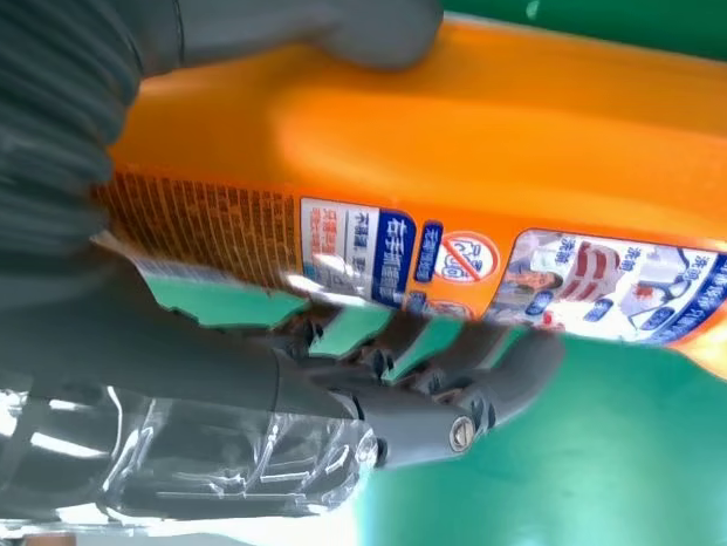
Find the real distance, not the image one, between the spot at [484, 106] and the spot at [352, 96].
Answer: 1.1 inches
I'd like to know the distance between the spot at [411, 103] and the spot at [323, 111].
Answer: 0.7 inches
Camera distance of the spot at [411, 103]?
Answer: 4.2 inches
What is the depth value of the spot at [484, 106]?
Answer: 4.2 inches
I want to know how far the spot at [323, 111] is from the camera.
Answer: 4.3 inches
